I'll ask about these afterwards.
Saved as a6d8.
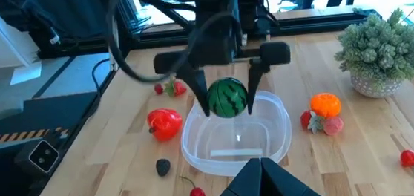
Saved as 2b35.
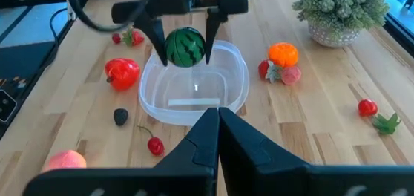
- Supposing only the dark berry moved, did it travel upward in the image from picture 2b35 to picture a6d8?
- No.
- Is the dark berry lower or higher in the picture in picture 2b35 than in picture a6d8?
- Higher.
